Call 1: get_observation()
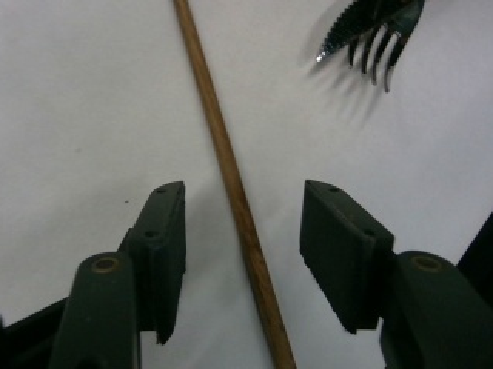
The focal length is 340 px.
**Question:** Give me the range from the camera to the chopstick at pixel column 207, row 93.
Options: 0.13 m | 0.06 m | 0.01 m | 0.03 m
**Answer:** 0.13 m

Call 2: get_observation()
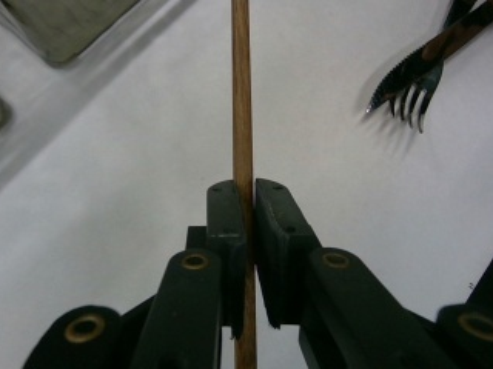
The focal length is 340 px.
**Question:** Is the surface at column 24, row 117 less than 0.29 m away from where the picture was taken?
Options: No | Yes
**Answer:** Yes

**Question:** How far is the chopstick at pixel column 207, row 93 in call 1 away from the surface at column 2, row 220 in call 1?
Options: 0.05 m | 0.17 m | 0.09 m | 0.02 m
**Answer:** 0.09 m

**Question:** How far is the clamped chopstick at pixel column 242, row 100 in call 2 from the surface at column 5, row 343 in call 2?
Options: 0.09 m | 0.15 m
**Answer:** 0.15 m

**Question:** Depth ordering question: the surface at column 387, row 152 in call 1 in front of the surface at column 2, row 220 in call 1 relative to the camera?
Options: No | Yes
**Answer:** No

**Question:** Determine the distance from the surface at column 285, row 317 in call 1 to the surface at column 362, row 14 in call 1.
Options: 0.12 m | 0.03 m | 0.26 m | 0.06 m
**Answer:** 0.12 m

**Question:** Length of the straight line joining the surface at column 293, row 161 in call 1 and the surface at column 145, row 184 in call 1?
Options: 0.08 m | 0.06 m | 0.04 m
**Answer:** 0.06 m

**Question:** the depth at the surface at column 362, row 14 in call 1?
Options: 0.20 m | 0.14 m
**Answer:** 0.14 m

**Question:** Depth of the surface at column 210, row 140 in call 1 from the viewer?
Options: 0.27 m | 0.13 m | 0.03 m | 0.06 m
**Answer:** 0.13 m

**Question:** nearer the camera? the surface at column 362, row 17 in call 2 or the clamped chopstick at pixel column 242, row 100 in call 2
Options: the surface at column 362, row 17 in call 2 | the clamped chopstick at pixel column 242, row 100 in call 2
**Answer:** the clamped chopstick at pixel column 242, row 100 in call 2

